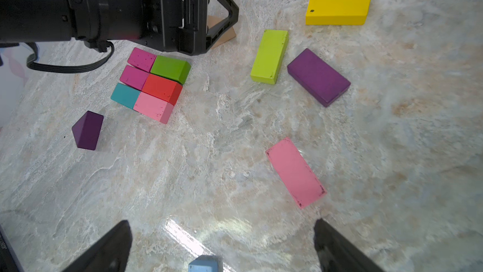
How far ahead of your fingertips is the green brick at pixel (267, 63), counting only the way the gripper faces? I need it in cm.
Approximately 16.5 centimetres
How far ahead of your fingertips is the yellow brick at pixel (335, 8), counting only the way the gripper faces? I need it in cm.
Approximately 17.7 centimetres
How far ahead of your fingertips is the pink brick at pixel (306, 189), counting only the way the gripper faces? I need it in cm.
Approximately 6.8 centimetres
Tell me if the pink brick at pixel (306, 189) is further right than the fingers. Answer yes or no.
Yes
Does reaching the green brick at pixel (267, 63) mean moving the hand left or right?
Right
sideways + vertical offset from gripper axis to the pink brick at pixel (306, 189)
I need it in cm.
Right: 7.5 centimetres and down: 4.2 centimetres
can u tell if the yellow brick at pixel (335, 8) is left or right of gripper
Right
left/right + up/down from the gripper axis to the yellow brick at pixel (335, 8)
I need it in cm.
Right: 12.1 centimetres and up: 10.2 centimetres
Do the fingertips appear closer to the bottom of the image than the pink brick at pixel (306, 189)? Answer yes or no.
Yes
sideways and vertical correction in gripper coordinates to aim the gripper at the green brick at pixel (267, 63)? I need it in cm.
Right: 4.8 centimetres and up: 4.8 centimetres
